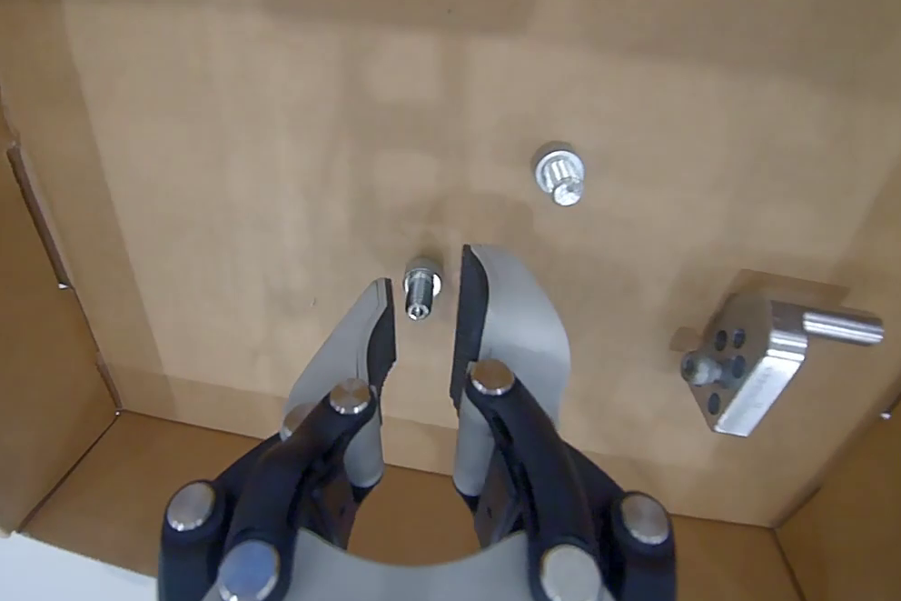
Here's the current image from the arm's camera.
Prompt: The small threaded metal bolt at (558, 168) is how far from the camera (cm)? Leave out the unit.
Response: 11

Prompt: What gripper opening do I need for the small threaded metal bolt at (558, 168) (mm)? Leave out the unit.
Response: 12

